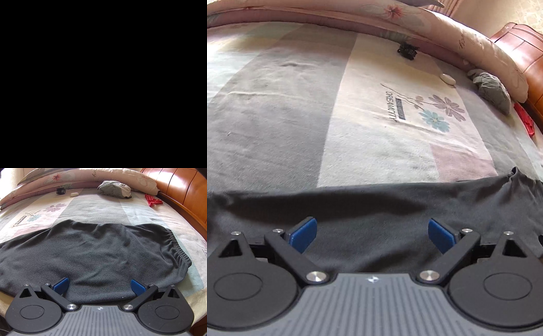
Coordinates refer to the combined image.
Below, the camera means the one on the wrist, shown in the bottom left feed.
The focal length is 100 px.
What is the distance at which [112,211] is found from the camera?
12.79 inches

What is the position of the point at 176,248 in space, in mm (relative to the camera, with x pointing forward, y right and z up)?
(176, 180, 20)

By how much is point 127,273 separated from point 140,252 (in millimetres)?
58

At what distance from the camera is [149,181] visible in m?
0.57

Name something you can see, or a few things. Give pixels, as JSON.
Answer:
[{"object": "wooden headboard", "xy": [181, 185]}]

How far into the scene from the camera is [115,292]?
5.23 inches

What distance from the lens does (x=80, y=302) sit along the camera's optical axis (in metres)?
0.12

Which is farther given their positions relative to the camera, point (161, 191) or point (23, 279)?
point (161, 191)

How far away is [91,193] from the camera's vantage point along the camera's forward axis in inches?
20.49

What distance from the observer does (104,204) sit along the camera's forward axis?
0.38 meters

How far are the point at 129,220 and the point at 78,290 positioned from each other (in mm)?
258

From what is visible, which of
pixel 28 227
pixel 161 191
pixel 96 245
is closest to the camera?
pixel 96 245

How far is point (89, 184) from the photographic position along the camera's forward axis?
630mm

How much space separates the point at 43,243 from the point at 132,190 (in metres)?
0.82

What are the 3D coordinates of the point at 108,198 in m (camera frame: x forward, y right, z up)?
(0.443, 0.044, 0.310)

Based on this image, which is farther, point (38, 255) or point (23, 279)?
point (38, 255)

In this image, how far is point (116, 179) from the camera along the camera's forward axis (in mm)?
578

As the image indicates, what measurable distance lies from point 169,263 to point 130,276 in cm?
10.0
